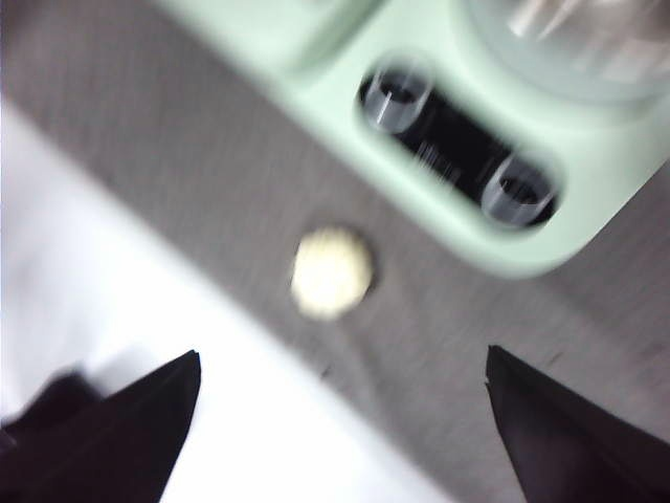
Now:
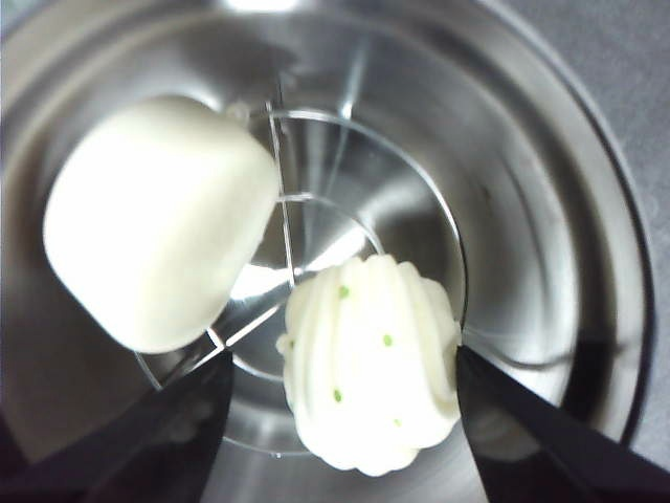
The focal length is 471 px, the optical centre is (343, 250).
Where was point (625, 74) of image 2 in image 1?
out of view
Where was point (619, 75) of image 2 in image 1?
out of view
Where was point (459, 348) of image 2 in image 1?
on the gripper
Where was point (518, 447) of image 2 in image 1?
on the gripper
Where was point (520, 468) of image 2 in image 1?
on the gripper
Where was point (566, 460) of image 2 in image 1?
on the gripper
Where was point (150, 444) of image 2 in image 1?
on the gripper
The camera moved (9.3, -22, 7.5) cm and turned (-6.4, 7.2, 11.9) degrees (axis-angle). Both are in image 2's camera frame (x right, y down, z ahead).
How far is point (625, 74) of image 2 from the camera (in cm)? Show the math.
In image 1: out of view, so can't triangulate
Depth ≈ 22.1 cm
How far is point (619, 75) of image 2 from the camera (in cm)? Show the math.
In image 1: out of view, so can't triangulate
Depth ≈ 22.1 cm
